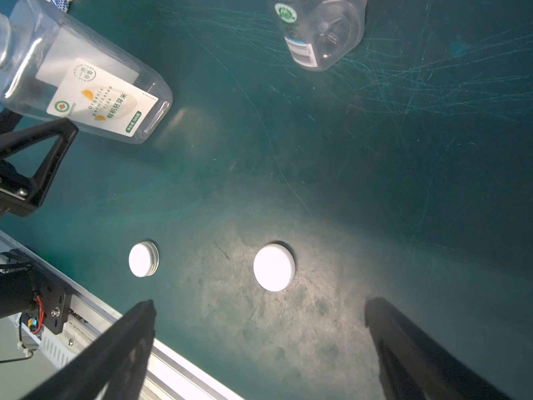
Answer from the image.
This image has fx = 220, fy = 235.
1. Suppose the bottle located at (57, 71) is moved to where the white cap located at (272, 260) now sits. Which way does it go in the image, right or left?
Right
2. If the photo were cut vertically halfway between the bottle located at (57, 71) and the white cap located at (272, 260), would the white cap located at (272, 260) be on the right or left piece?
Right
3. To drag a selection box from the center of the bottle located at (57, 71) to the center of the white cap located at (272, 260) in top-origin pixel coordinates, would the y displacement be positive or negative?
Positive
